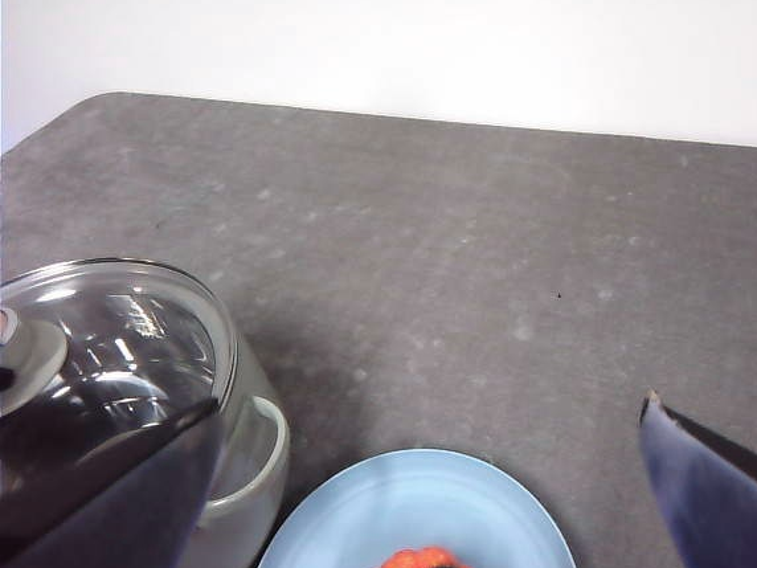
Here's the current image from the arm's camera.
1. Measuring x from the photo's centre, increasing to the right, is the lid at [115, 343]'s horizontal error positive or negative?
Negative
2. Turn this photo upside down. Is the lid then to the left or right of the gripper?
Right
